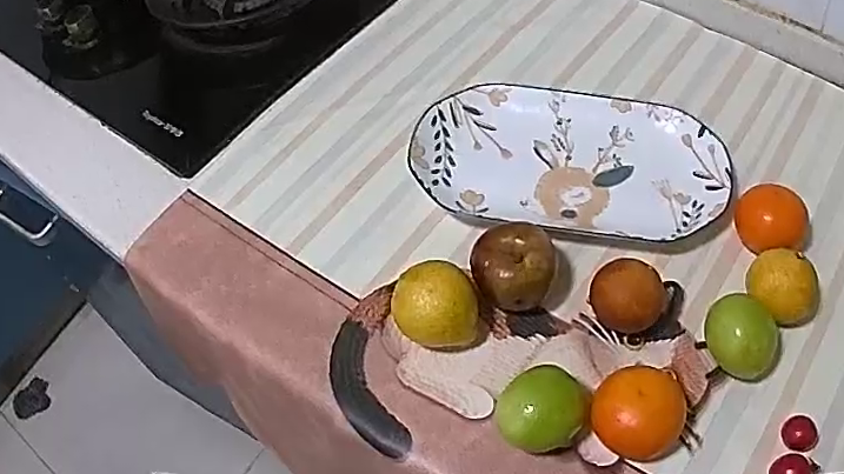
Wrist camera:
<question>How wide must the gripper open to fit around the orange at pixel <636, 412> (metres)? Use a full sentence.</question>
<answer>To grasp the orange at pixel <636, 412>, the gripper must open about 0.065 metres.</answer>
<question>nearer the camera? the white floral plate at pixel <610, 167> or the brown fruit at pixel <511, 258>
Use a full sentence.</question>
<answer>Measured from the camera, the closer of the white floral plate at pixel <610, 167> and the brown fruit at pixel <511, 258> is the brown fruit.</answer>
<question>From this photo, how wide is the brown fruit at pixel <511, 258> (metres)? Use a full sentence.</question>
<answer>A gripper closing on the brown fruit at pixel <511, 258> needs an opening of about 0.063 metres.</answer>
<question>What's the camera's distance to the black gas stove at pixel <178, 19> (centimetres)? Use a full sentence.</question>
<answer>In this image, the depth of the black gas stove at pixel <178, 19> is roughly 71.6 centimetres.</answer>
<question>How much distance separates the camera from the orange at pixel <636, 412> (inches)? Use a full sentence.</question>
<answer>The orange at pixel <636, 412> sits 18.2 inches from the camera.</answer>
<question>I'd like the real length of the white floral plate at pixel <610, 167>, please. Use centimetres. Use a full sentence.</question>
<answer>The longest measurement of the white floral plate at pixel <610, 167> is around 28.1 centimetres.</answer>
